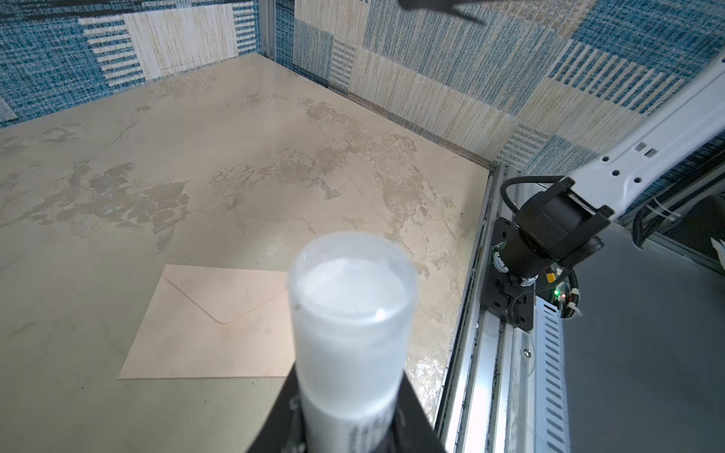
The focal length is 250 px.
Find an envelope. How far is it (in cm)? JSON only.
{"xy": [215, 329], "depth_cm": 27.5}
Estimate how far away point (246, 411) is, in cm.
24.0
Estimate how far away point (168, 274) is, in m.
0.300
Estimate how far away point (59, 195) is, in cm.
33.4
